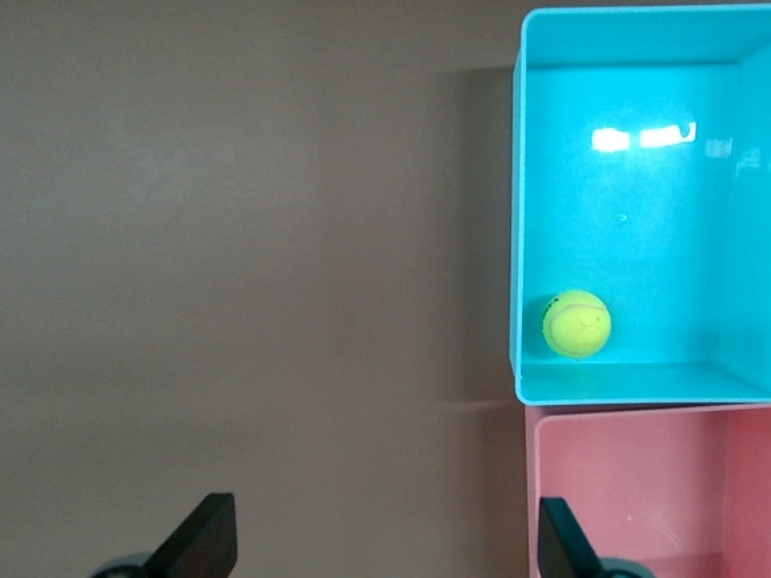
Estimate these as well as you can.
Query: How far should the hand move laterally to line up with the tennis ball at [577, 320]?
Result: 16 cm right
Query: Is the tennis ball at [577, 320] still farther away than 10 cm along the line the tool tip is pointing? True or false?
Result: True
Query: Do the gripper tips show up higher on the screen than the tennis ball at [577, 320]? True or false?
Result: False
